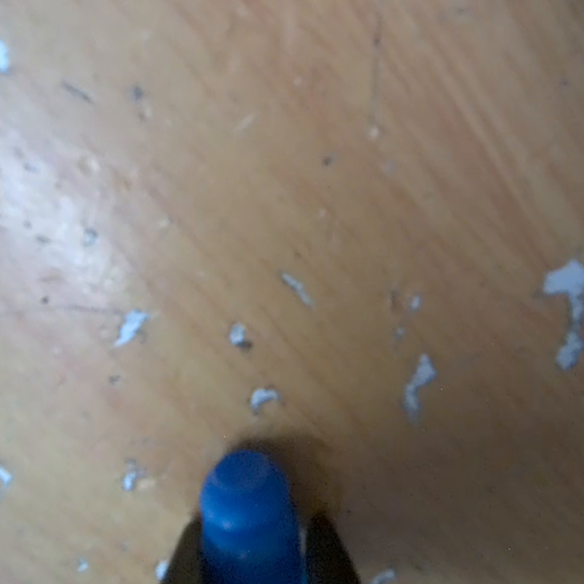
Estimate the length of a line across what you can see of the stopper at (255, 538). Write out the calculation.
True size ≈ 1.5 cm
Edge pixels: (202, 546), (301, 532)
Size in pixels = √((301 - 202)² + (546 - 532)²) = 100 px
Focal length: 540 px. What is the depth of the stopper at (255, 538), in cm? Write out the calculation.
Depth = focal length × true size / size in pixels = 540 × 1.5 / 100 = 8.1 cm
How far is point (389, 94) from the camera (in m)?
0.064
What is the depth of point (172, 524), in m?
0.092
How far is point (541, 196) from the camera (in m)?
0.068
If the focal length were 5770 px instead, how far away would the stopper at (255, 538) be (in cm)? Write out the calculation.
Depth = focal length × true size / size in pixels = 5770 × 1.5 / 100 = 86.5 cm
